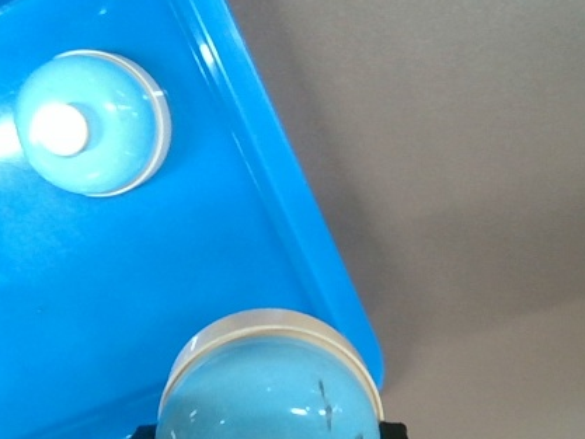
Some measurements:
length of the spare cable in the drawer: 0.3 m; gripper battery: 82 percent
Tell me how far into the scene pixel (x=444, y=265) sits, measured from the camera. I need it in cm. A rough figure will do. Write numbers in words.
Answer:
Twenty-seven centimetres
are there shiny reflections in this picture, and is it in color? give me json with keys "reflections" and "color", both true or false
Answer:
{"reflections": true, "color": true}
Any idea how far pixel (x=278, y=348) is from the held bell near (x=267, y=436)? I need it in cm. A rough figure will do. Write numbers in words.
Answer:
Two centimetres
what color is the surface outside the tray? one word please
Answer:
brown
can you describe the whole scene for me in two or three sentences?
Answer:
a bright blue tray with a raised rim fills the left side, and a light blue dome with a pale band and a white knob sits on it. a second light blue dome with a pale rim and some dark scratches is at the bottom edge, with bits of black gripper on either side of it. the right side is a plain brownish surface with soft shadows.
In terms of distance from the camera, does pixel (x=448, y=411) exceed the held bell near (x=267, y=436)? Answer yes or no.
Answer:
Yes
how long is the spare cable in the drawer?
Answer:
the spare cable in the drawer is 0.3 m long.
